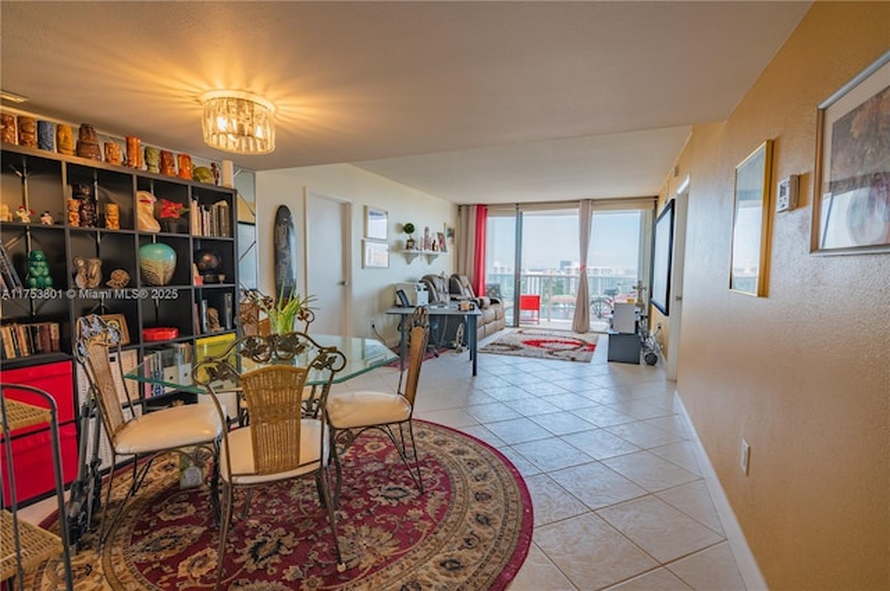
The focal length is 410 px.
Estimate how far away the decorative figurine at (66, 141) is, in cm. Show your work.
Edges: (65, 124), (65, 155)
Real span: about 16.9 cm
Span in pixels = 155 - 124 = 31 px
Depth = focal length * real span / span in pixels = 410 * 16.9 / 31 = 223.5 cm
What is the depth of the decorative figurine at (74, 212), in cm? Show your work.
Edges: (73, 198), (74, 227)
Real span: about 16.4 cm
Span in pixels = sqrt((74 - 73)^2 + (227 - 198)^2) = 29 px
Depth = focal length * real span / span in pixels = 410 * 16.4 / 29 = 231.9 cm
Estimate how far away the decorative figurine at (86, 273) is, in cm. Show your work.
Edges: (85, 257), (85, 289)
Real span: about 18.9 cm
Span in pixels = 289 - 257 = 32 px
Depth = focal length * real span / span in pixels = 410 * 18.9 / 32 = 242.2 cm
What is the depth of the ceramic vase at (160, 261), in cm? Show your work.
Edges: (157, 242), (157, 286)
Real span: about 28.8 cm
Span in pixels = 286 - 242 = 44 px
Depth = focal length * real span / span in pixels = 410 * 28.8 / 44 = 268.4 cm
